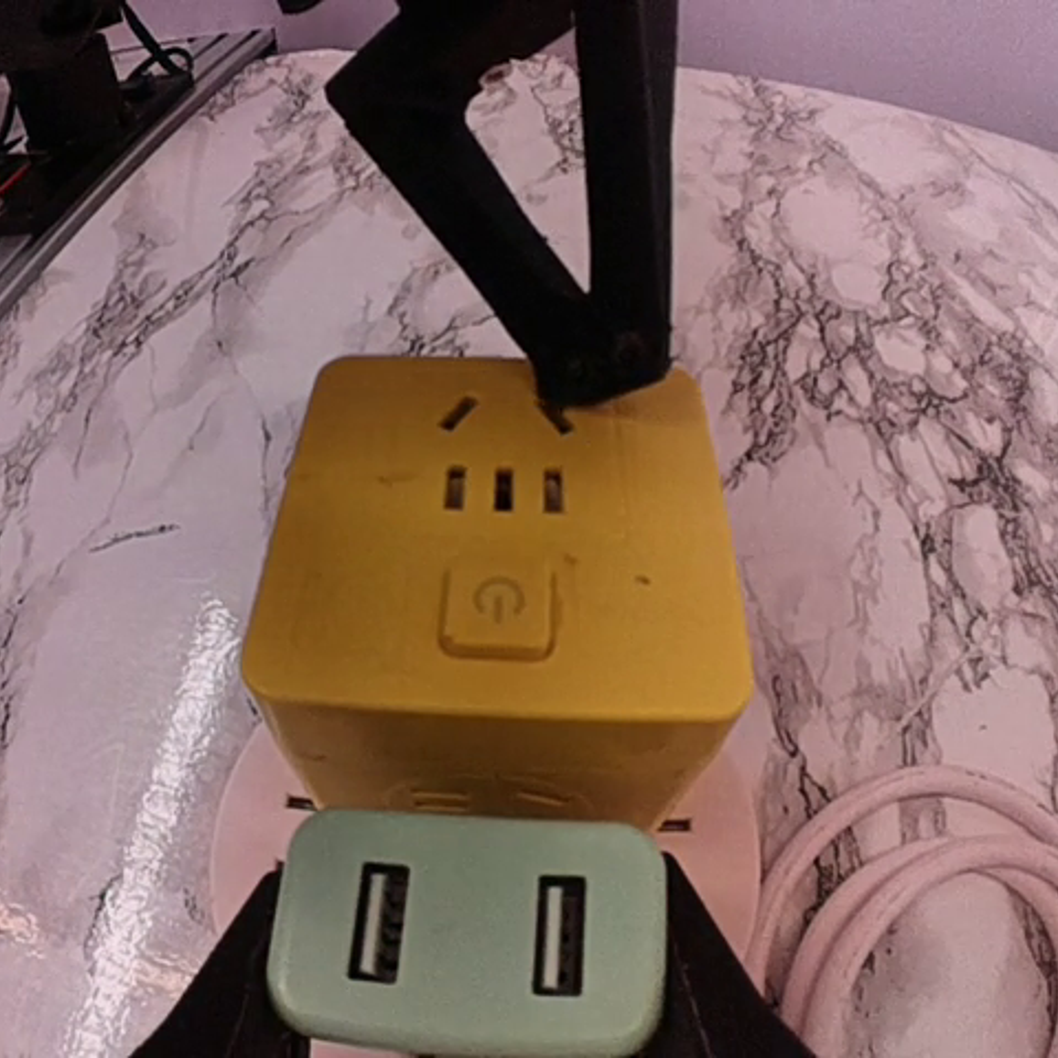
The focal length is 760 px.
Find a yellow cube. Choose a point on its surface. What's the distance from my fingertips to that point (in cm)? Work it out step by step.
Where the fingertips would meet: at (444, 909), depth ≈ 9.4 cm
Yellow cube: at (494, 629), depth ≈ 8.3 cm
Forward = object depth - fingertip depth = 8.3 - 9.4 = -1.1 cm
Right of the fingertips ≈ 0.5 cm
Down from the fingertips ≈ -4.0 cm
Total distance = √(forward² + right² + down²) = √((-1.1)² + 0.5² + (-4.0)²) = 4.2 cm
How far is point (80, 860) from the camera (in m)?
0.15
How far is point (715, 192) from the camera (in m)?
0.31
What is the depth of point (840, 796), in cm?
14.9
